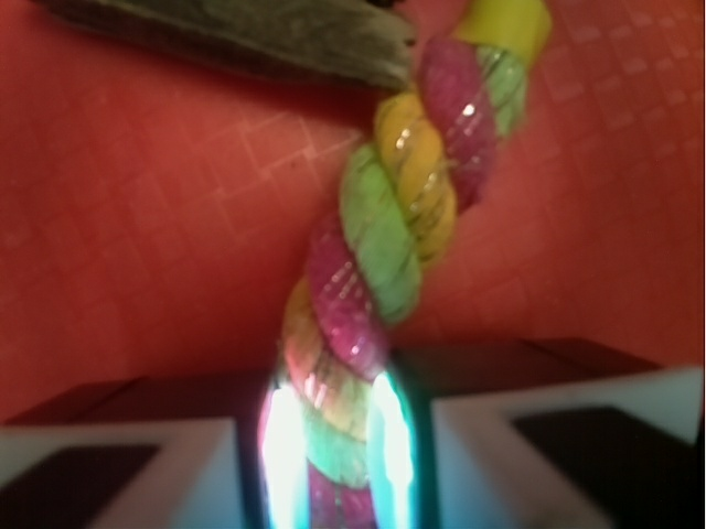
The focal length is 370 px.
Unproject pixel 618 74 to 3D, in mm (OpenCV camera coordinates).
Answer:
(62, -43, 73)

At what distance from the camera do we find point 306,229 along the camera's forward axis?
72 millimetres

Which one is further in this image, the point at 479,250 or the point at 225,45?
the point at 479,250

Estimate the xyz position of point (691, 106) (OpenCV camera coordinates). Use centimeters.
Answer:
(8.4, -3.9, 7.5)

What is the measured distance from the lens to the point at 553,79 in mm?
72

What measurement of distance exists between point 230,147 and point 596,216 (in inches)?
3.11

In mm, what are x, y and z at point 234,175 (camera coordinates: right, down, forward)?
(-20, -18, 70)

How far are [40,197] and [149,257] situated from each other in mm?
25

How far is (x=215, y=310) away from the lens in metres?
0.073

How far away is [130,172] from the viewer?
0.226 ft

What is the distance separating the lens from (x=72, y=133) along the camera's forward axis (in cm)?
6.7

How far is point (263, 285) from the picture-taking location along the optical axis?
73mm

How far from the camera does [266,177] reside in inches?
2.79

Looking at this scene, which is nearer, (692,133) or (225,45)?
(225,45)

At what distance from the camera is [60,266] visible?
7.0 centimetres

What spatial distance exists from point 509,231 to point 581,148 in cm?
2.4

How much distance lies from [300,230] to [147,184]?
31mm

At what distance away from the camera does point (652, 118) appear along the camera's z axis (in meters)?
0.075

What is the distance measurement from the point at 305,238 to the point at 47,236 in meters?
0.052
